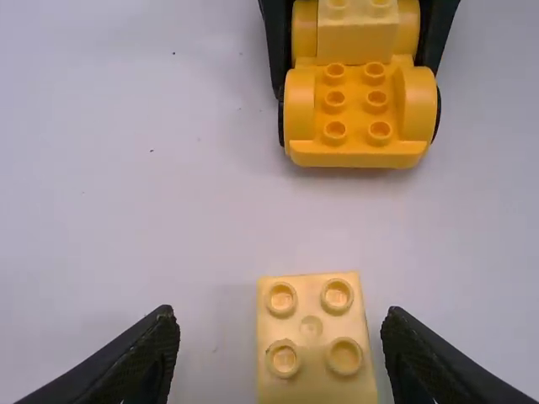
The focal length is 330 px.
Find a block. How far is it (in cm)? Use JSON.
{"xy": [313, 380], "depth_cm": 8.6}
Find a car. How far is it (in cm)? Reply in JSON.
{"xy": [355, 110], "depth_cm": 12.9}
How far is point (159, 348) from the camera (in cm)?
8.1
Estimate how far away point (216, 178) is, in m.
0.147
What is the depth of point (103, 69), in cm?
18.9
